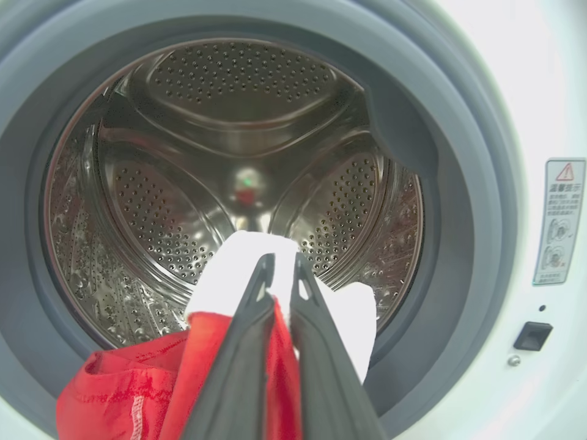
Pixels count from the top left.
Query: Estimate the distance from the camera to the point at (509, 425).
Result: roughly 191 mm
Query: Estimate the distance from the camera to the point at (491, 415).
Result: roughly 194 mm
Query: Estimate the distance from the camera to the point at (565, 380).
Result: roughly 182 mm
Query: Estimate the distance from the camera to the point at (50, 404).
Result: roughly 178 mm
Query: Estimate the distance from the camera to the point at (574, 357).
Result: roughly 181 mm
